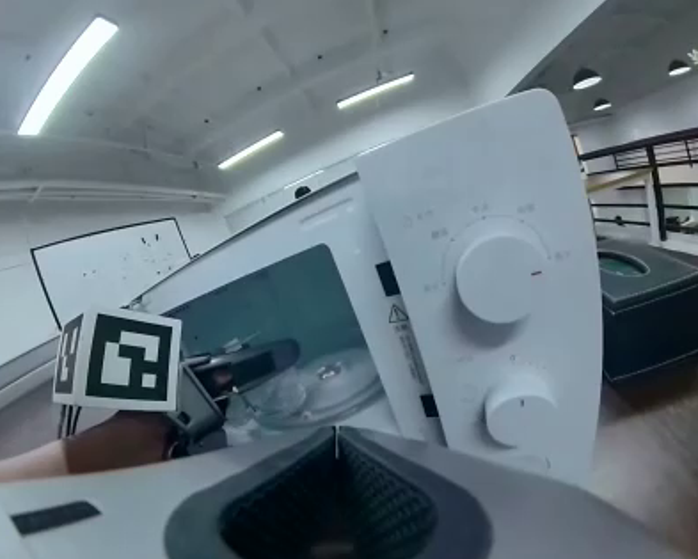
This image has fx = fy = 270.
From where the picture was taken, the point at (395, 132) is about 16 ft away.
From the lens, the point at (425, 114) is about 15 ft away.
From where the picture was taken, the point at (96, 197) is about 9 ft away.
